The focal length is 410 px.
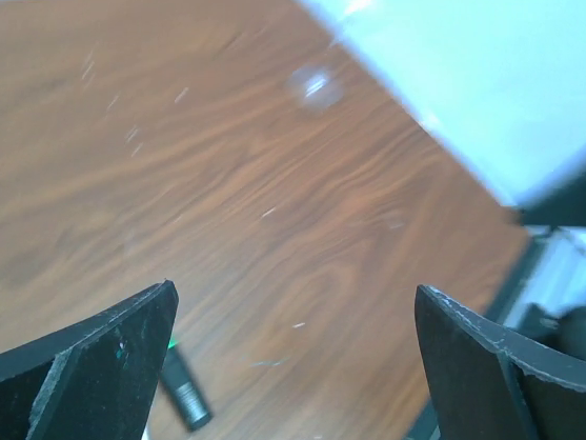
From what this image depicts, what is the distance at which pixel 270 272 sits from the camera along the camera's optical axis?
46.4cm

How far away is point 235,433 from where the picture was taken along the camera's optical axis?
0.373 meters

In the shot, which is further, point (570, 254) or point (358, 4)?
point (358, 4)

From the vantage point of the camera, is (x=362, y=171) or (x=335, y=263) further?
(x=362, y=171)

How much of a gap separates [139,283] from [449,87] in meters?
0.600

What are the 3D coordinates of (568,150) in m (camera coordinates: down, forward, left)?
(-0.111, 0.620, -0.435)

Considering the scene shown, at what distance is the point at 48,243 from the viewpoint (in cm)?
39.9

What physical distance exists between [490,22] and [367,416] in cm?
59.0

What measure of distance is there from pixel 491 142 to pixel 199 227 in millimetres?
533

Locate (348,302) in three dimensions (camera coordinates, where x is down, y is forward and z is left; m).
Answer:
(0.097, 0.480, -0.066)

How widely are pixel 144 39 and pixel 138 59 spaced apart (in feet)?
0.138

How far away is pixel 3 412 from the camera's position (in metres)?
0.068

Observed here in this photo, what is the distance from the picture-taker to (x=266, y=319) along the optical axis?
43.6 cm

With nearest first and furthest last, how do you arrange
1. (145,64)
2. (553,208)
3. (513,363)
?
(513,363), (553,208), (145,64)

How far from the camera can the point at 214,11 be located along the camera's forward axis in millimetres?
651

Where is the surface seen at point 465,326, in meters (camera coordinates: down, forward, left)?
(0.028, 0.104, -0.045)

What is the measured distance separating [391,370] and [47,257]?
37.3cm

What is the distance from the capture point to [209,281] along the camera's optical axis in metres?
0.435

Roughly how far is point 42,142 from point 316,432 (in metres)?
0.411

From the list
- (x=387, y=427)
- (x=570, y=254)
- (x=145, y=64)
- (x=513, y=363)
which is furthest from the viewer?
(x=570, y=254)

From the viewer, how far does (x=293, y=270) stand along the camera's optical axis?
1.561 feet

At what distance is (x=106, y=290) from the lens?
39.6cm

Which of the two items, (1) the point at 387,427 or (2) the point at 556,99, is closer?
(1) the point at 387,427
